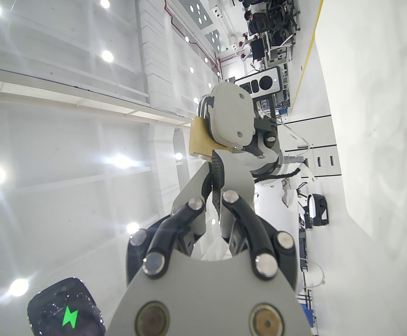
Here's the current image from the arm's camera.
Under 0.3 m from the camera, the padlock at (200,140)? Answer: yes
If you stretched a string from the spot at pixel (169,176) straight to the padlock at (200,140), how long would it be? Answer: ~4.07 m
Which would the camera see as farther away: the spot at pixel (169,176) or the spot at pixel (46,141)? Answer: the spot at pixel (169,176)
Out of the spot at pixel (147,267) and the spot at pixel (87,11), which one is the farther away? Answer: the spot at pixel (87,11)
